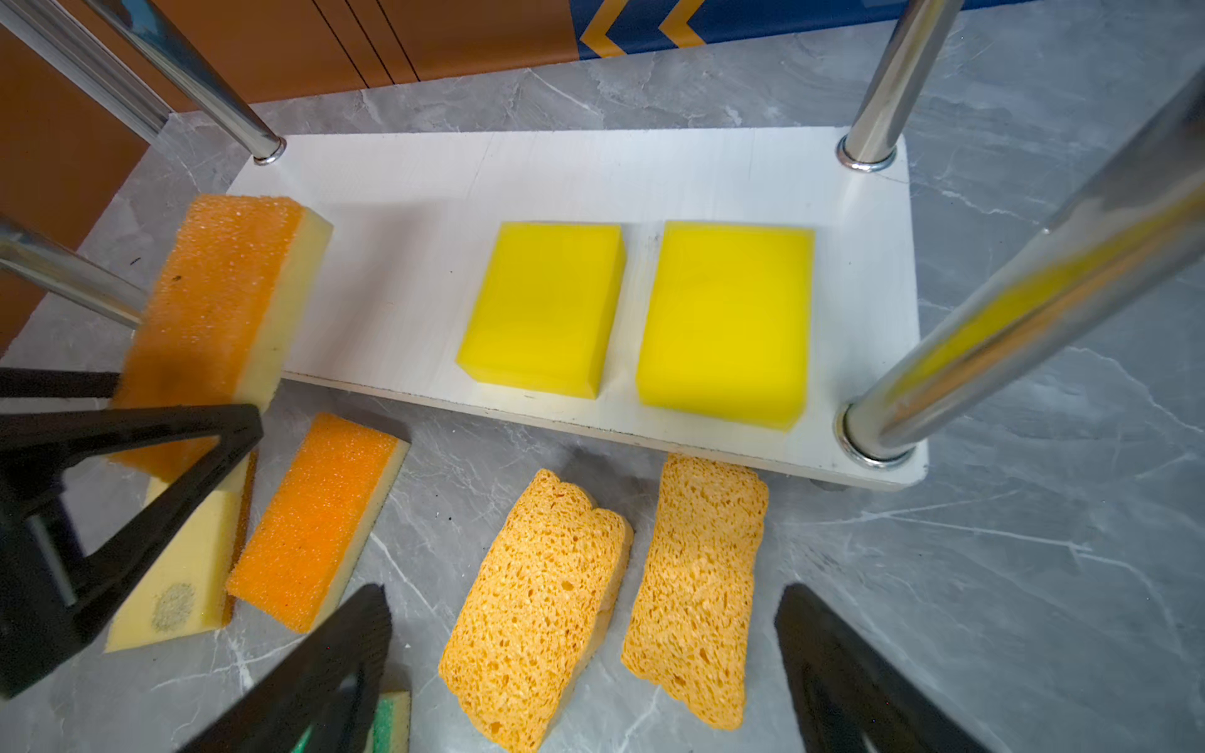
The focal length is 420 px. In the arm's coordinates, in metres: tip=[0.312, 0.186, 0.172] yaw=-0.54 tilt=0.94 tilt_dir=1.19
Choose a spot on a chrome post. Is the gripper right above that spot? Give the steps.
Chrome post: at (922, 29)
Going straight down, the gripper lands at: (642, 592)
Offset right in the picture ≈ 0.144 m
Offset up in the picture ≈ 0.204 m
Picture right, in the arm's axes = (cos(yaw), sin(yaw)) = (cos(-0.54), sin(-0.54)) = (0.858, -0.514)
Picture up, in the arm's axes = (-sin(yaw), cos(yaw)) = (0.514, 0.858)
Move = offset right * picture right + offset up * picture up = 0.144 * (0.858, -0.514) + 0.204 * (0.514, 0.858) = (0.228, 0.101) m
New position = tip + move = (0.312, 0.186) + (0.228, 0.101) = (0.540, 0.287) m
Length of the move = sqrt(0.228^2 + 0.101^2) = 0.249 m
Lined up (within 0.02 m)? 0.249 >= 0.02, so no
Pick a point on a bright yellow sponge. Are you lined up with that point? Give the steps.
Bright yellow sponge: at (730, 307)
Going straight down, the gripper lands at: (642, 592)
Offset right in the picture ≈ 0.053 m
Offset up in the picture ≈ 0.109 m
Picture right, in the arm's axes = (cos(yaw), sin(yaw)) = (cos(-0.54), sin(-0.54)) = (0.858, -0.514)
Picture up, in the arm's axes = (-sin(yaw), cos(yaw)) = (0.514, 0.858)
Move = offset right * picture right + offset up * picture up = 0.053 * (0.858, -0.514) + 0.109 * (0.514, 0.858) = (0.102, 0.066) m
New position = tip + move = (0.312, 0.186) + (0.102, 0.066) = (0.414, 0.252) m
Length of the move = sqrt(0.102^2 + 0.066^2) = 0.121 m
Lined up (within 0.02 m)? 0.121 >= 0.02, so no
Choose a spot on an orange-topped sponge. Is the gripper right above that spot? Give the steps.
Orange-topped sponge: at (299, 558)
Going straight down, the gripper lands at: (642, 592)
Offset right in the picture ≈ -0.213 m
Offset up in the picture ≈ 0.019 m
Picture right, in the arm's axes = (cos(yaw), sin(yaw)) = (cos(-0.54), sin(-0.54)) = (0.858, -0.514)
Picture up, in the arm's axes = (-sin(yaw), cos(yaw)) = (0.514, 0.858)
Move = offset right * picture right + offset up * picture up = -0.213 * (0.858, -0.514) + 0.019 * (0.514, 0.858) = (-0.173, 0.126) m
New position = tip + move = (0.312, 0.186) + (-0.173, 0.126) = (0.139, 0.312) m
Length of the move = sqrt((-0.173)^2 + 0.126^2) = 0.214 m
Lined up (within 0.02 m)? 0.214 >= 0.02, so no
